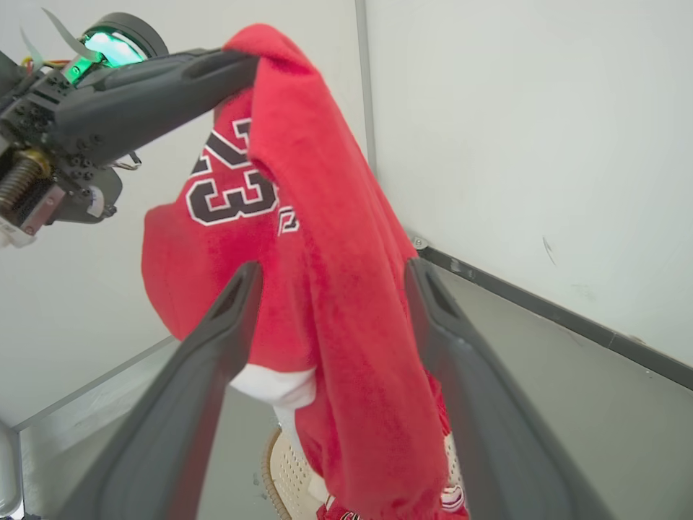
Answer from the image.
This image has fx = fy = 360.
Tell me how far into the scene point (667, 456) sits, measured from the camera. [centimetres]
Roughly 48.3 centimetres.
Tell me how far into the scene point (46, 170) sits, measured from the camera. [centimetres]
Roughly 13.5 centimetres.
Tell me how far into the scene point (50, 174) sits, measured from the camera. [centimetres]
Roughly 13.7 centimetres.
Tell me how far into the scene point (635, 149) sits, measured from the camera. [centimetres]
Roughly 49.9 centimetres.
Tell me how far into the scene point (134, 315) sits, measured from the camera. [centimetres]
Roughly 66.4 centimetres.
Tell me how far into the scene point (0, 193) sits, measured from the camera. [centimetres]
Roughly 12.0 centimetres.
